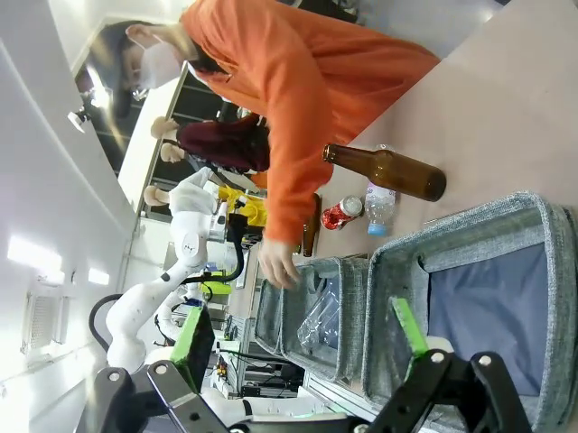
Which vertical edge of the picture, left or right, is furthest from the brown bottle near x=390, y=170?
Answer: Left
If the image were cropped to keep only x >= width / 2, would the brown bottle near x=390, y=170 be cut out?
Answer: No
